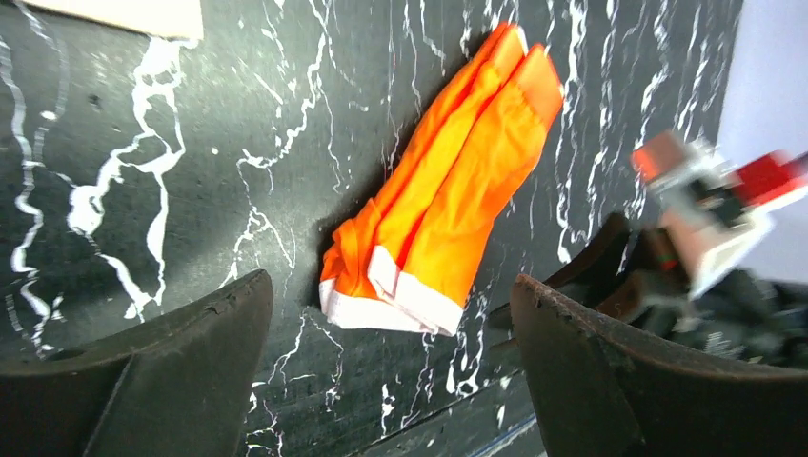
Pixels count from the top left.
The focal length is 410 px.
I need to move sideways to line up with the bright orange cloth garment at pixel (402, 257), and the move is 6 millimeters to the right.
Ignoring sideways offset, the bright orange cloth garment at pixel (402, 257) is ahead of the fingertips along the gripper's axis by 61 millimeters.
